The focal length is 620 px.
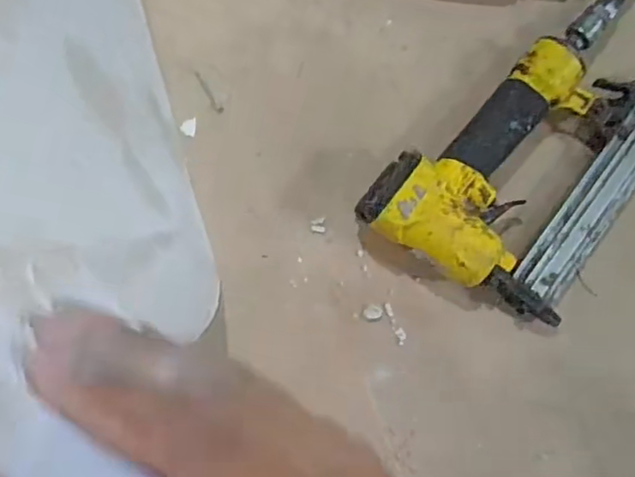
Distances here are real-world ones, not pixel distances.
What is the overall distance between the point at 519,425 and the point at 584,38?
0.310m

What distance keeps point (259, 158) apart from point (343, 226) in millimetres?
87

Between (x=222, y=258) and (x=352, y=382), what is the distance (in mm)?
141

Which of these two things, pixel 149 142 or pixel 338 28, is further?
pixel 338 28

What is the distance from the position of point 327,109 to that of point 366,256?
0.123 meters

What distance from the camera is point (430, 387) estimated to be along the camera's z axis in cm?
48.5

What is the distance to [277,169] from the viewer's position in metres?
0.501

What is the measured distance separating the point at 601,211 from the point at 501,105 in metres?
0.112

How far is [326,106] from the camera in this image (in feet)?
1.649

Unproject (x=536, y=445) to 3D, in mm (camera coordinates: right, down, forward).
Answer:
(176, 166, 491)

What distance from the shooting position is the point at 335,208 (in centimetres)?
49.9

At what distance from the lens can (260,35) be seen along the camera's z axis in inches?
20.19

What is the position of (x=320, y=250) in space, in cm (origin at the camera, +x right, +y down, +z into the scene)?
(0.3, 1.0, 49.7)

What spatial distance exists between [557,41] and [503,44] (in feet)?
0.142

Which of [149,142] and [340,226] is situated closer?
[149,142]

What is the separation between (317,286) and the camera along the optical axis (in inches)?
19.47

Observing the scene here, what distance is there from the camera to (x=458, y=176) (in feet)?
1.500

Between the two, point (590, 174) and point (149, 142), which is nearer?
point (149, 142)

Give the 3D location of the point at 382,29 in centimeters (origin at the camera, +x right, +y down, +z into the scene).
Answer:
(5.3, -17.0, 50.5)

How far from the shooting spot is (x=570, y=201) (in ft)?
1.560

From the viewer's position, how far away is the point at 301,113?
50.5 cm
